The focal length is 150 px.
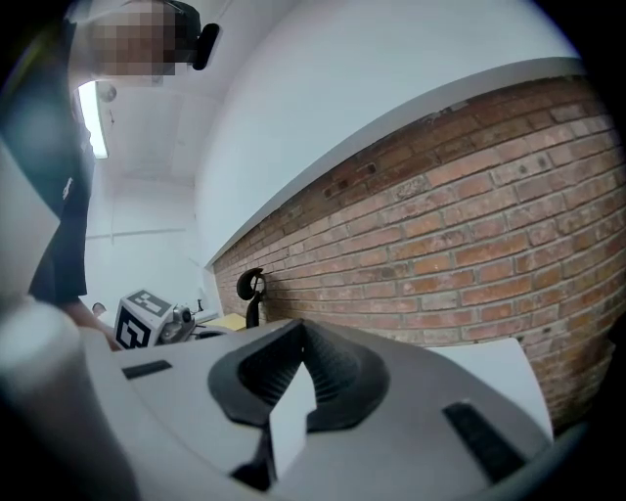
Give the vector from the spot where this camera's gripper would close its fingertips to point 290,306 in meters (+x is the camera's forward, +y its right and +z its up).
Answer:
(0.686, -0.111, -0.266)

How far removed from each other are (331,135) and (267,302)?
98.0 centimetres

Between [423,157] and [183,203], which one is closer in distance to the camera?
[423,157]

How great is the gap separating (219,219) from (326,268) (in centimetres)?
101.0

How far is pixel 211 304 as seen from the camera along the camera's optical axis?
184.3 cm

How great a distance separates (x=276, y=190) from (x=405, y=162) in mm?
468

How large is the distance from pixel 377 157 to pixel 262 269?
2.434ft

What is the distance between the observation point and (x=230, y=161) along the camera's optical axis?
0.889 m

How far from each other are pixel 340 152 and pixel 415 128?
24.9cm

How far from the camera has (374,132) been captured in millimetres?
333

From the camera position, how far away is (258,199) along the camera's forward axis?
0.657 metres

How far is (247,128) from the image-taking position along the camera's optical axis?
2.296 feet

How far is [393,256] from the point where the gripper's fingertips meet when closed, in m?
0.415

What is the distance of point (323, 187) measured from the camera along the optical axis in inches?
22.63

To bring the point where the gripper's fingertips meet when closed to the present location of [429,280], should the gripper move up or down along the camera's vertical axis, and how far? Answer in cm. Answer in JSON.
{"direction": "down", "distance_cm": 3.6}

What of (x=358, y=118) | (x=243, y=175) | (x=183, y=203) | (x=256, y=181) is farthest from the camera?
(x=183, y=203)

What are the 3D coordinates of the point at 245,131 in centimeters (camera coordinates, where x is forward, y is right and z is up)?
(72.5, -41.3, 72.7)

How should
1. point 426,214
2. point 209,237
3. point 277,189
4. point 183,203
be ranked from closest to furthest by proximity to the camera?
point 426,214 → point 277,189 → point 209,237 → point 183,203

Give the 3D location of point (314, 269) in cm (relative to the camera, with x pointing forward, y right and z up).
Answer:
(65.2, 1.0, -8.8)

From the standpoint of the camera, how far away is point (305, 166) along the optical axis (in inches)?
17.71

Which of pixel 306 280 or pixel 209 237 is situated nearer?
pixel 306 280

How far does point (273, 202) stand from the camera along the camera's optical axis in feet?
2.084

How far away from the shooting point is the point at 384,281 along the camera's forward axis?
1.484 feet

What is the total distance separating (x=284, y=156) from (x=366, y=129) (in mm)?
320

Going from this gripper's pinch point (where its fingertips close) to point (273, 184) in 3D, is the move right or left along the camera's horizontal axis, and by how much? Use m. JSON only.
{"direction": "left", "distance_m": 0.152}

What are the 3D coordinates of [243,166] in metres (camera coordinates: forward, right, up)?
(0.751, -0.401, 0.481)

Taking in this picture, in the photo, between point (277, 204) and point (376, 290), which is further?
point (277, 204)
